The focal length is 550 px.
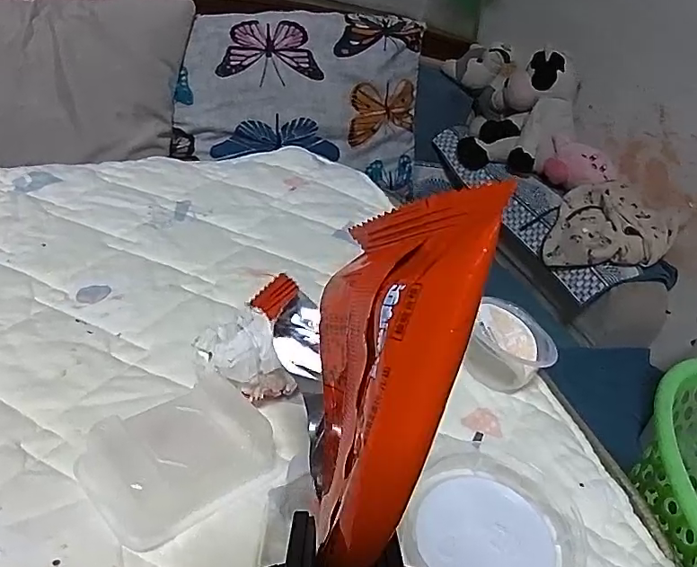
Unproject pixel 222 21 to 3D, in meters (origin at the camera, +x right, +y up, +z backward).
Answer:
(-0.251, 0.554, -1.039)

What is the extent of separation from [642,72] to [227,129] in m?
0.96

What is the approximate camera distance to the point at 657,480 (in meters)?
0.30

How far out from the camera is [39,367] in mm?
263

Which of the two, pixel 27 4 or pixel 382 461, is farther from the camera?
pixel 27 4

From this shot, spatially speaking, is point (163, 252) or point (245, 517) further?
point (163, 252)

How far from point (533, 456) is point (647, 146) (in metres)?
1.11

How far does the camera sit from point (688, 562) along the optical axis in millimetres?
254

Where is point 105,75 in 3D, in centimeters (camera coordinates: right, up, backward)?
(-45.8, 42.2, -95.0)

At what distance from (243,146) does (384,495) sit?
3.536 ft

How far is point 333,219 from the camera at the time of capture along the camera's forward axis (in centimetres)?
49.2

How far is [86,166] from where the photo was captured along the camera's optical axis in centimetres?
48.8

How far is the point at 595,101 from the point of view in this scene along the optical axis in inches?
49.93

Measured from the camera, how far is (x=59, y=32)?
89.8cm

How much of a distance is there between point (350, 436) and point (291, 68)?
3.637 feet

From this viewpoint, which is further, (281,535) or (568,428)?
(568,428)

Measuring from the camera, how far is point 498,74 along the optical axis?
134.4 cm

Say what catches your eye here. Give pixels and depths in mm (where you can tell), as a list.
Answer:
- clear rectangular container (177, 464)
- orange snack wrapper (396, 353): 101 mm
